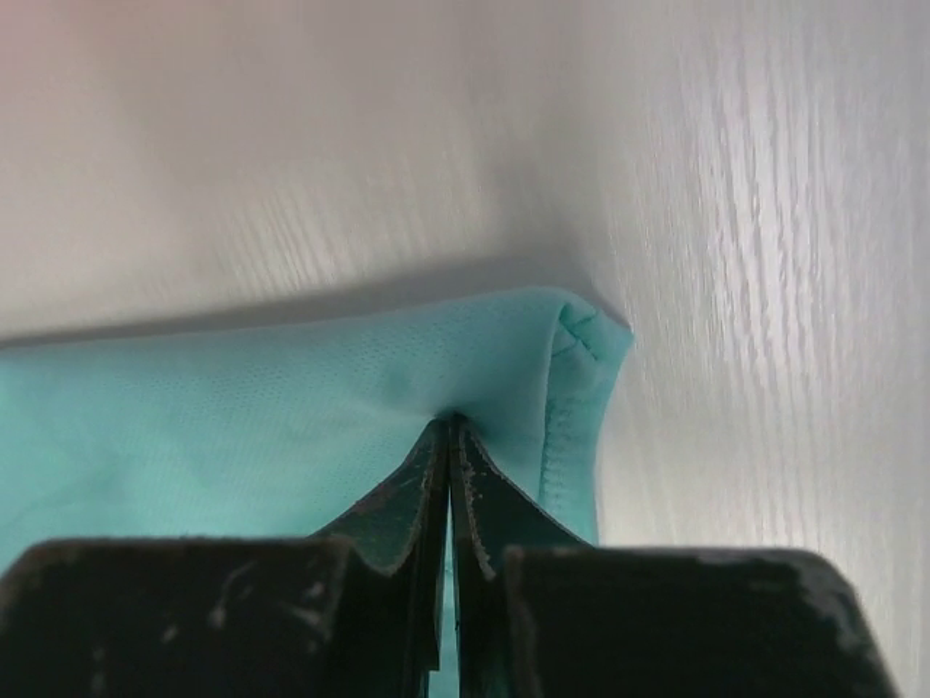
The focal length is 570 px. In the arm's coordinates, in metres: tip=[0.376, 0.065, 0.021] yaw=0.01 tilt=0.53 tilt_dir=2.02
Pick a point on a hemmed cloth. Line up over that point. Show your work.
Hemmed cloth: pixel (262, 423)
Where the gripper would land: (453, 426)
Offset right in the picture ≈ -0.053 m
Offset up in the picture ≈ -0.002 m
Picture right, in the arm's axes = (cos(yaw), sin(yaw)) = (cos(0.01), sin(0.01)) = (1.000, 0.010)
Picture up, in the arm's axes = (-sin(yaw), cos(yaw)) = (-0.010, 1.000)
Move = offset right × picture right + offset up × picture up = -0.053 × (1.000, 0.010) + (-0.002) × (-0.010, 1.000) = (-0.053, -0.003) m
New position = tip + move = (0.376, 0.065) + (-0.053, -0.003) = (0.323, 0.062) m
Distance to move = √((-0.053)² + (-0.003)²) = 0.053 m
Lined up already (within 0.02 m)? 0.053 ≥ 0.02, so no
